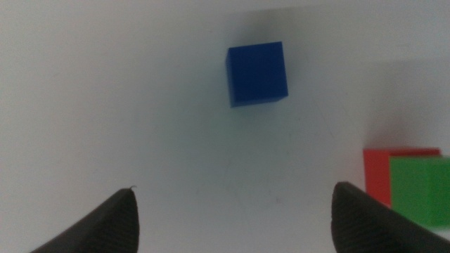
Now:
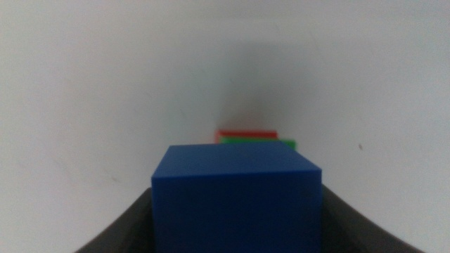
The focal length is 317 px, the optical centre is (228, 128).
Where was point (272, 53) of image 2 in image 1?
[407, 74]
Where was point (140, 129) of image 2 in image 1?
[297, 152]
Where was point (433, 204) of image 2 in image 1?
out of view
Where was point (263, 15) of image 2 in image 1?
[396, 41]
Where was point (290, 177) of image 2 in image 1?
moved
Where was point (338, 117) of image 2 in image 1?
out of view
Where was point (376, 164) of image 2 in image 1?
out of view
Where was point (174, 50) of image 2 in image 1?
[321, 80]
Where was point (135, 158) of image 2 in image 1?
[294, 177]
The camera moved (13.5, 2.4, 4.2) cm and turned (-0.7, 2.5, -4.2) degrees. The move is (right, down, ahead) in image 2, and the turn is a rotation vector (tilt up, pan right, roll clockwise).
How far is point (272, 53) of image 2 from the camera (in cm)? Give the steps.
Match in image 1: (407, 74)
Lens distortion: small
With the camera's turn undone = (407, 74) rotated by (0.7, -2.5, 4.2) degrees = (393, 84)
Parallax in x = 393 - 272 = 121 px
Pixels from centre = 393 - 228 = 165 px
Depth = (focal length · move right - pixels from centre · move ahead) / parallax = (317 · 13.5 - 165 · 4.2) / 121 = (4279.5 - 693) / 121 = 3586.5 / 121 = 29.6 cm
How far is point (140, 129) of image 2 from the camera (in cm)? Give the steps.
Match in image 1: (297, 152)
Lens distortion: small
With the camera's turn undone = (297, 152) rotated by (0.7, -2.5, 4.2) degrees = (281, 152)
Parallax in x = 281 - 140 = 141 px
Pixels from centre = 281 - 228 = 53 px
Depth = (focal length · move right - pixels from centre · move ahead) / parallax = (317 · 13.5 - 53 · 4.2) / 141 = (4279.5 - 222.6) / 141 = 4056.9 / 141 = 28.8 cm
